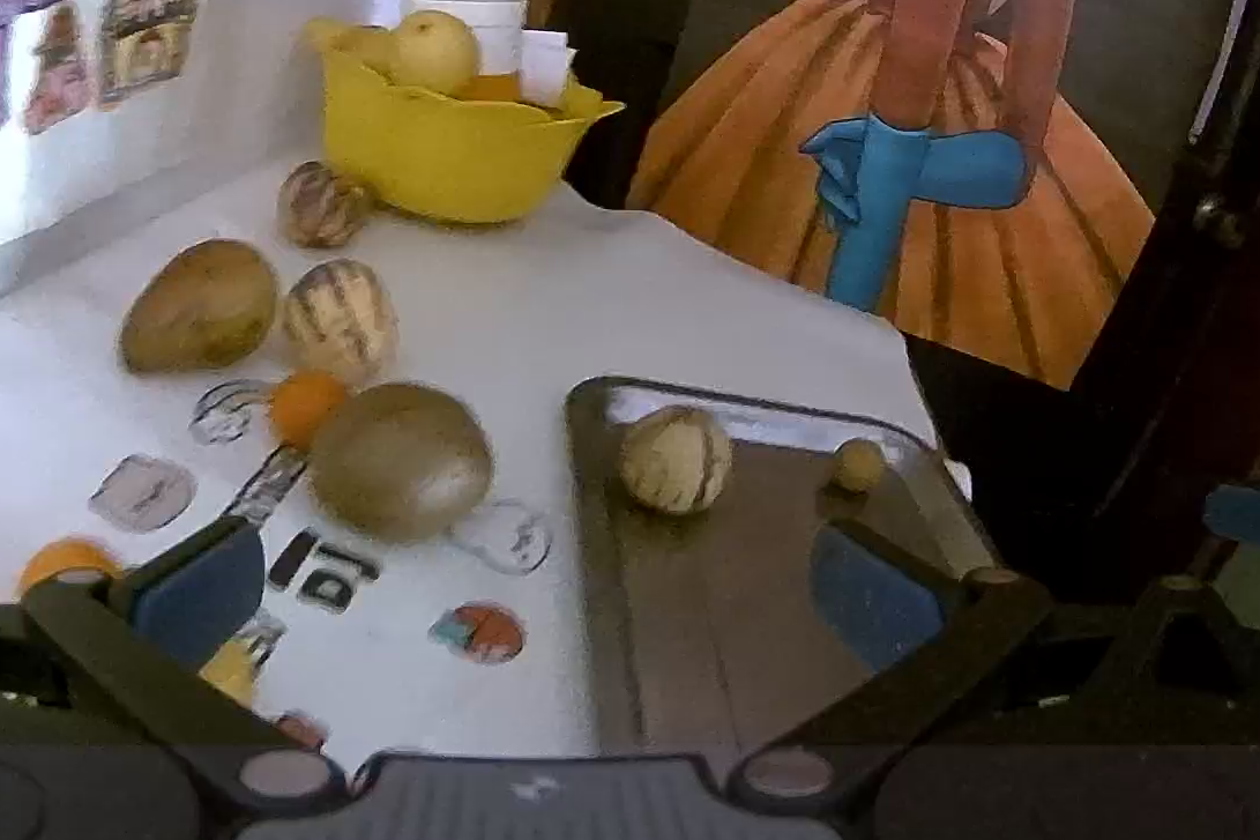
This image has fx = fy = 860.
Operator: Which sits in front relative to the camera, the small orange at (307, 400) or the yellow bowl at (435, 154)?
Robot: small orange
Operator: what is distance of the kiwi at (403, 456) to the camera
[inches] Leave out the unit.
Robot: 11.1
